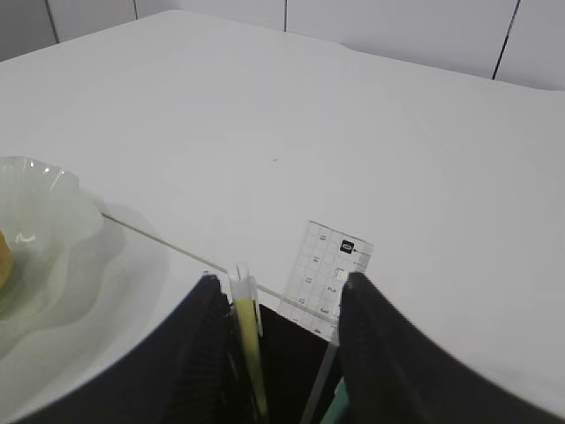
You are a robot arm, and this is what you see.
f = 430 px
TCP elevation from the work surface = 170 mm.
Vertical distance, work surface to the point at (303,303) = 111 mm.
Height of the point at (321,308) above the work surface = 112 mm.
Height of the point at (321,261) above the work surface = 130 mm.
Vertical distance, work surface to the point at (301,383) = 75 mm.
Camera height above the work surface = 263 mm.
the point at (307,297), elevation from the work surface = 114 mm.
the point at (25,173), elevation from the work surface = 50 mm.
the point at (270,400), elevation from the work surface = 58 mm.
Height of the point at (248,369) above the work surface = 82 mm.
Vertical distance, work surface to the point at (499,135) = 0 mm.
